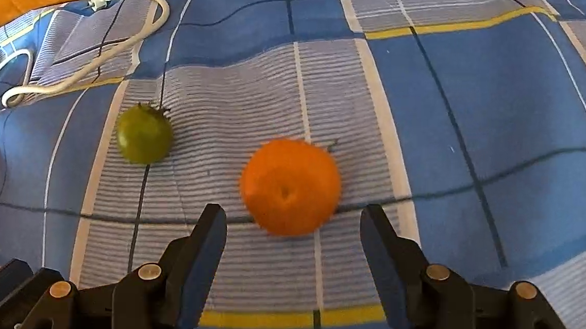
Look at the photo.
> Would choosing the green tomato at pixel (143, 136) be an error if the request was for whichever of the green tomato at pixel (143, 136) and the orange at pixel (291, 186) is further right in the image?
yes
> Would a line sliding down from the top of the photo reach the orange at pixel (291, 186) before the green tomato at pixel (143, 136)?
no
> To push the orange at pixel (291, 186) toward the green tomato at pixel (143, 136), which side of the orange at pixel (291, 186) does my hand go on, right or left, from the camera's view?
right
